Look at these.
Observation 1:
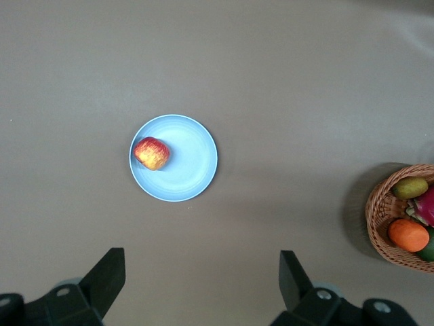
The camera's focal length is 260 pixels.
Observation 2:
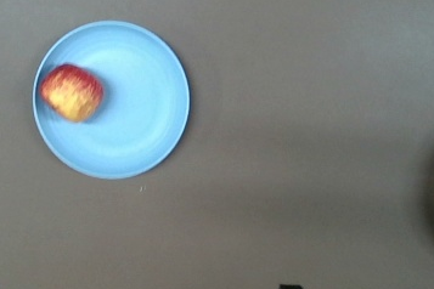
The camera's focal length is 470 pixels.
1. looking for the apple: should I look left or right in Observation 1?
left
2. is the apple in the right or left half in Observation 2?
left
